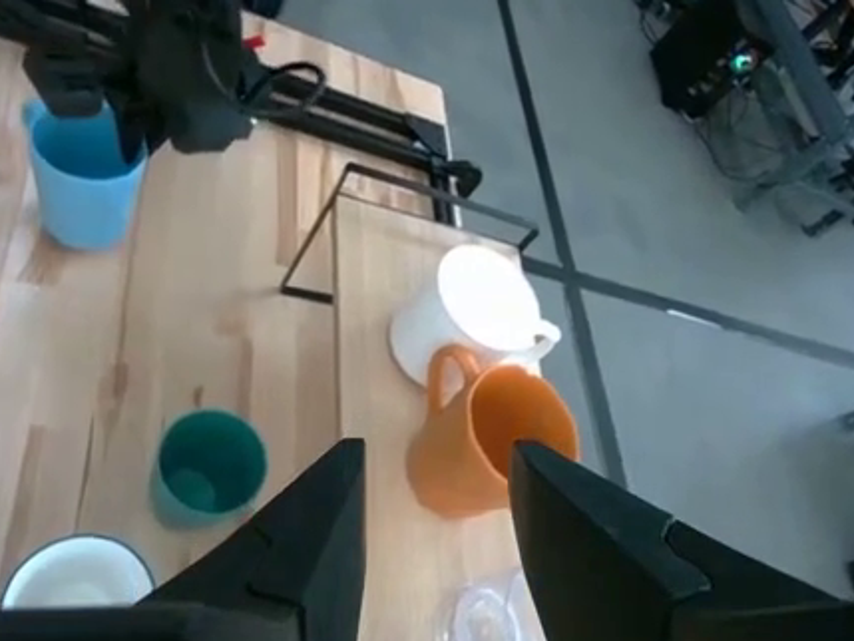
compared to the teal-green cup, the plain white mug at (x=472, y=309) is more to the right in this shot.
Looking at the orange mug at (x=508, y=409), you'd find the gripper off to the left in this shot.
Looking at the image, the plain white mug at (x=472, y=309) is positioned relative to the teal-green cup in this vertical direction: up.
